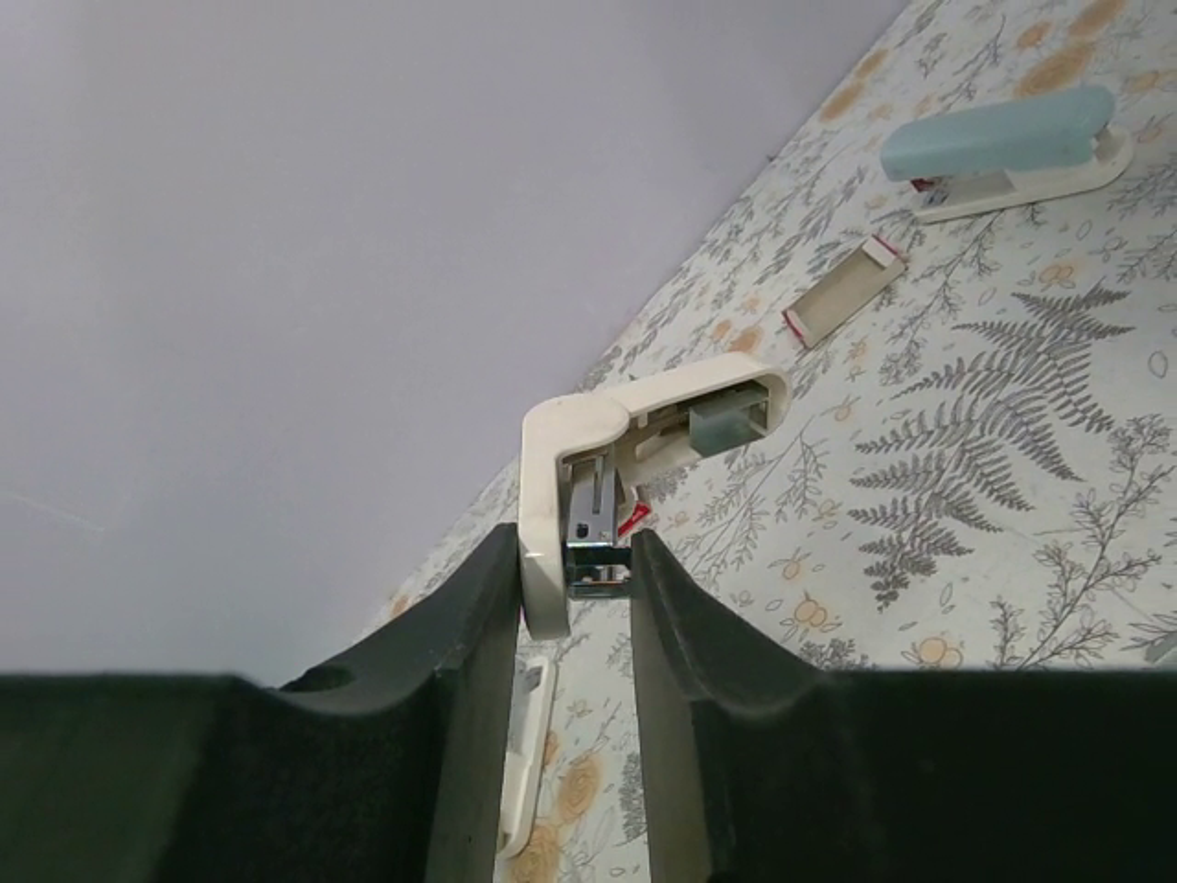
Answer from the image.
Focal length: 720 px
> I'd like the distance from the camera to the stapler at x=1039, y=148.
Close to 12.4 inches.
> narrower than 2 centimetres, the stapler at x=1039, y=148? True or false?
false
